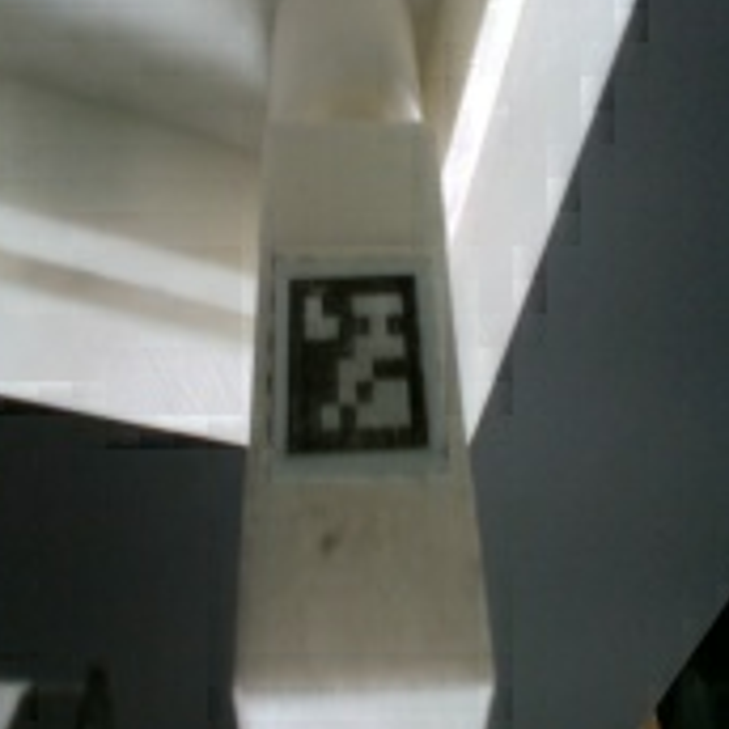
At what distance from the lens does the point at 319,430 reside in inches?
3.69

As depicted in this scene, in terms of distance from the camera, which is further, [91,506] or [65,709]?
[91,506]

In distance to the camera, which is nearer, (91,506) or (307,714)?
(307,714)

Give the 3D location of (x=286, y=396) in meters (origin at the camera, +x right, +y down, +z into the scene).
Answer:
(-0.011, 0.003, 0.096)

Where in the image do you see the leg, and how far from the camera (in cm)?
(366, 379), 9.8 cm

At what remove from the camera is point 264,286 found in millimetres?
104

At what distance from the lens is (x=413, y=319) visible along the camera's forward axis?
102 mm

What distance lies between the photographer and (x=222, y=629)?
0.834ft

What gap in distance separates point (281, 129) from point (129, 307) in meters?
0.05

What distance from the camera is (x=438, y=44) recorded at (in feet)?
0.49

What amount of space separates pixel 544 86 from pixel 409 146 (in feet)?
0.10

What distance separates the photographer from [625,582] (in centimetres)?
26.1

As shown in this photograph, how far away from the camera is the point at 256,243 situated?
15.1 centimetres

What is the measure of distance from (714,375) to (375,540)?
6.67 inches

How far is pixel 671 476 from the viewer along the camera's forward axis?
0.24m

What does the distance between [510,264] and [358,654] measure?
8.4cm

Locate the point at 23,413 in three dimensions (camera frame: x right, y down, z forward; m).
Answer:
(-0.101, 0.008, 0.198)

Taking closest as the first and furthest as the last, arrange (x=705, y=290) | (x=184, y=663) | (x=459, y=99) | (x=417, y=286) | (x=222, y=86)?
(x=417, y=286), (x=459, y=99), (x=222, y=86), (x=705, y=290), (x=184, y=663)
